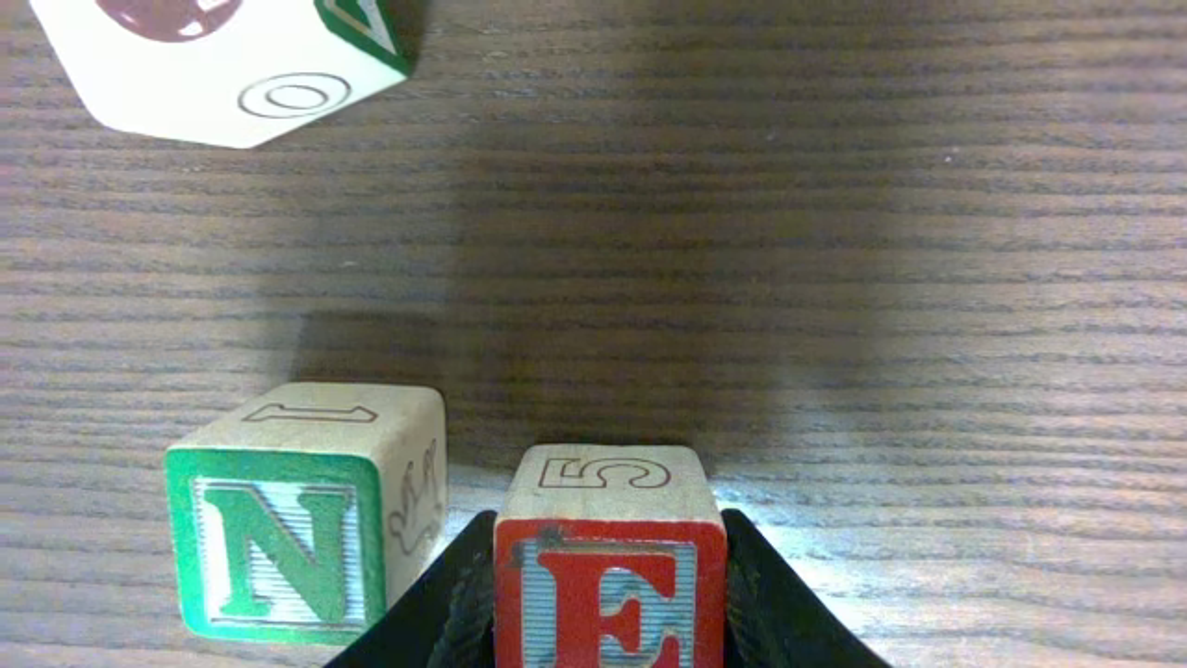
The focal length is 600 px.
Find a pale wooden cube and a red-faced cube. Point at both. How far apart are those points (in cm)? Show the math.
Pale wooden cube: pixel (306, 481), depth: about 7.8 cm
Red-faced cube: pixel (607, 529), depth: about 7.4 cm
Difference across the image: about 3.9 cm
Depth difference = 7.8 - 7.4 = 0.4 cm
Total distance = sqrt(difference across the image^2 + depth difference^2) = sqrt(3.9^2 + 0.4^2) = 3.9 cm
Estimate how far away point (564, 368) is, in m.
0.105
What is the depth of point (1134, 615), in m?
0.111
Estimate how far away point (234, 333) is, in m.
0.106
